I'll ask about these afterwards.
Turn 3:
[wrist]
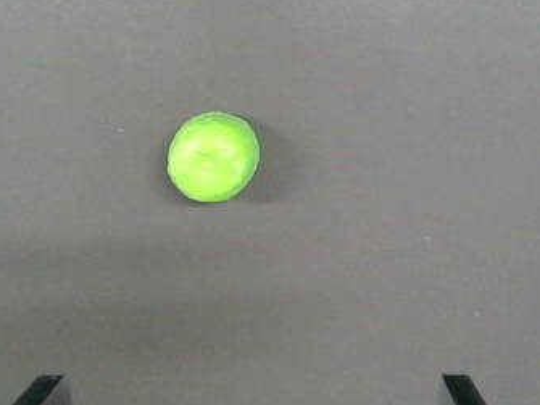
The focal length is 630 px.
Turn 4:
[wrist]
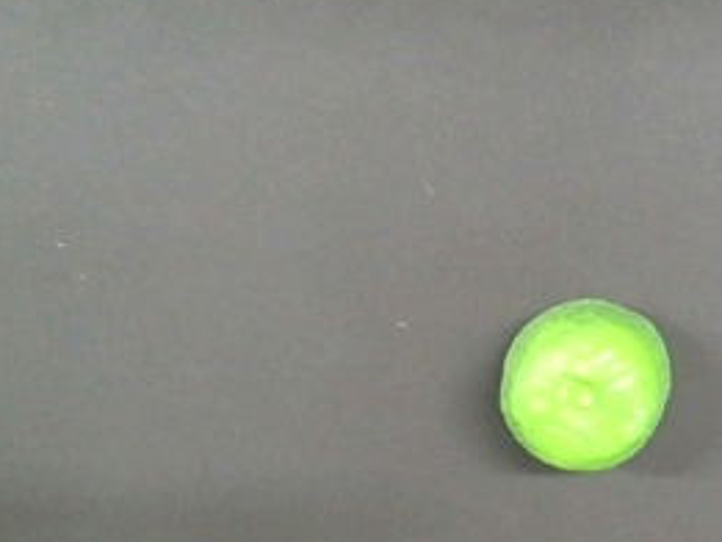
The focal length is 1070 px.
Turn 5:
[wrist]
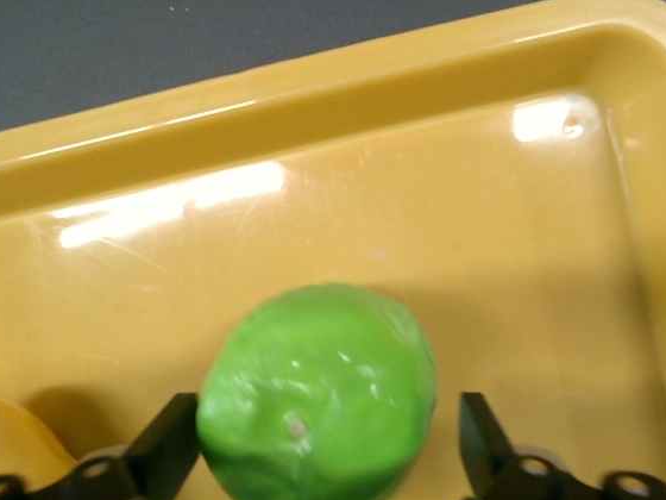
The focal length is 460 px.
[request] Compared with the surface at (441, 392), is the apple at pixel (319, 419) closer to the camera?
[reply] Yep.
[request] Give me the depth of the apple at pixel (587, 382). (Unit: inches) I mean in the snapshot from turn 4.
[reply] Approximately 16.9 inches.
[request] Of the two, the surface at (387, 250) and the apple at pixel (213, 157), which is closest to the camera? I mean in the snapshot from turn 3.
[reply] The apple at pixel (213, 157).
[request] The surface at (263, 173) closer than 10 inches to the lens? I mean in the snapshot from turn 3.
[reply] Nope.
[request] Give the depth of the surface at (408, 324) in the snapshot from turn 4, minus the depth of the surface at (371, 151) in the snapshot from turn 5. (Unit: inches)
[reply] 12.9 inches.
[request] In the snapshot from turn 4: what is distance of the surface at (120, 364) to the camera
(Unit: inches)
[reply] Approximately 21.3 inches.
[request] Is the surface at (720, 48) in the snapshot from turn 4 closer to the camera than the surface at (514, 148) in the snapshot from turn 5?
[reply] Nope.
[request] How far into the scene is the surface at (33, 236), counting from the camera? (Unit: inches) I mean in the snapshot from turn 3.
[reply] Approximately 22.9 inches.
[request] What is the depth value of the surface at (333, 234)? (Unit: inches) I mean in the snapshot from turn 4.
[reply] Approximately 20.4 inches.
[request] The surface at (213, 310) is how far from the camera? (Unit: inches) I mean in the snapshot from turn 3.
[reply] Approximately 23.3 inches.
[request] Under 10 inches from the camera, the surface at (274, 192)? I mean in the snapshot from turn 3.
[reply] Nope.
